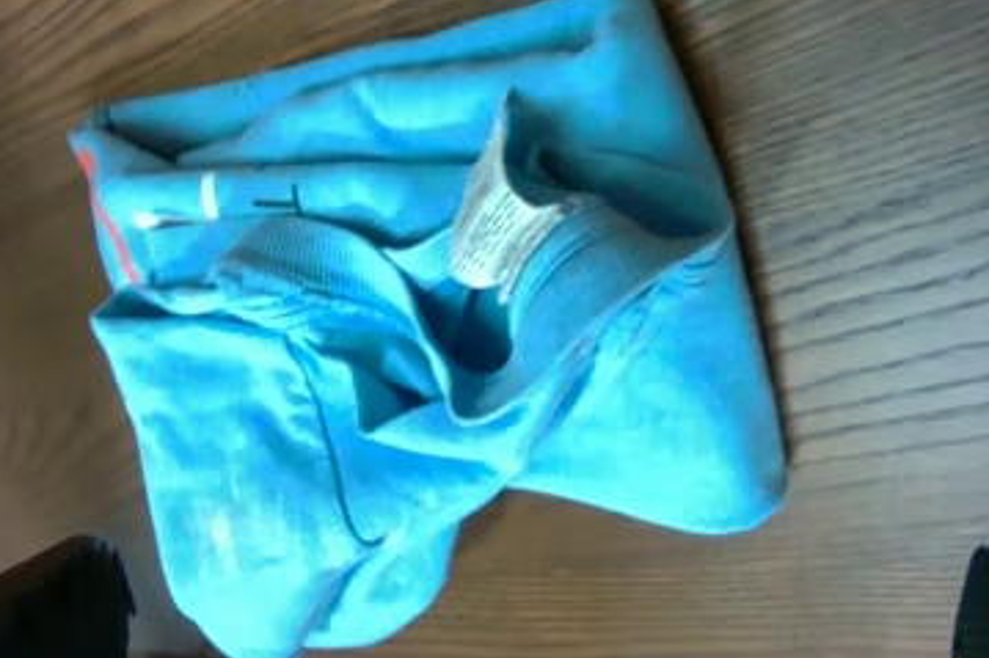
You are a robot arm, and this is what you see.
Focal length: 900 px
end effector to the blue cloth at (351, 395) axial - 12.6 centimeters.
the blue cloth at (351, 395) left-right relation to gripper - Left.
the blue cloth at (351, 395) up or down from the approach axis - Down.
